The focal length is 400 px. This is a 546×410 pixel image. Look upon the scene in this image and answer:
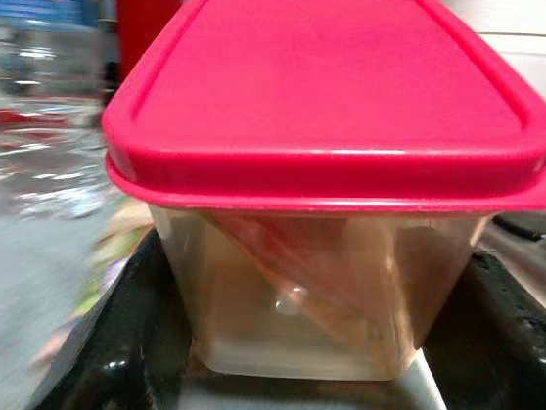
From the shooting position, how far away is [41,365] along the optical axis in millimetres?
101

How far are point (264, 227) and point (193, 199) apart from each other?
0.041 feet

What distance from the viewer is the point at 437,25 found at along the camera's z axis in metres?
0.082

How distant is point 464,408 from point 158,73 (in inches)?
3.13

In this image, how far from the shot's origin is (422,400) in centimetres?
9.2

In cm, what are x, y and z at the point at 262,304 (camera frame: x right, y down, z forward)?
(-0.2, 1.9, 7.5)

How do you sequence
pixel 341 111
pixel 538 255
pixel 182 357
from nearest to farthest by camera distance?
pixel 341 111 < pixel 182 357 < pixel 538 255

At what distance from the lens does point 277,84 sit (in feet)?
0.214

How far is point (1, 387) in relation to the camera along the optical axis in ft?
0.311

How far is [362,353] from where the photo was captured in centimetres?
8.4

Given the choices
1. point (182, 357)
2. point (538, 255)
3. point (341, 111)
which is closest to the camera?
point (341, 111)

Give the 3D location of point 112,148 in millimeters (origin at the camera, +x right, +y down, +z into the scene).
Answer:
(-23, -8, 55)

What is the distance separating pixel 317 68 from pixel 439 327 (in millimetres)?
55

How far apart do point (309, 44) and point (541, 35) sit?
36.3 cm

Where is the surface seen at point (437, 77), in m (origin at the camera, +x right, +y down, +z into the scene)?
(0.027, -0.021, 0.065)

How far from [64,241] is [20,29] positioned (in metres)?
0.093

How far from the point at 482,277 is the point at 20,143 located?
0.638 ft

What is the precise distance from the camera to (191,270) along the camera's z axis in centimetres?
6.9

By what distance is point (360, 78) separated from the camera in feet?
0.217

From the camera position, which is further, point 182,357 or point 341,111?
point 182,357

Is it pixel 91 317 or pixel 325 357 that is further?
pixel 325 357

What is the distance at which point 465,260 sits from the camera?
0.066m

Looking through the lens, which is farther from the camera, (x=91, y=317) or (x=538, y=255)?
(x=538, y=255)
